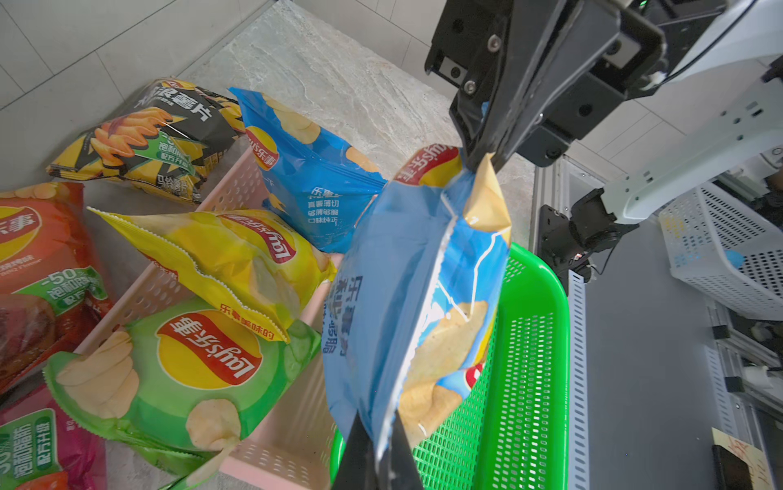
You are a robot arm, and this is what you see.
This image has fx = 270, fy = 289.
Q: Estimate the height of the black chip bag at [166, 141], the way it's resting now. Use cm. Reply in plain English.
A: I'd say 8.3 centimetres.
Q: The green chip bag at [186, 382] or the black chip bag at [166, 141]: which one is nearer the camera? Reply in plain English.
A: The green chip bag.
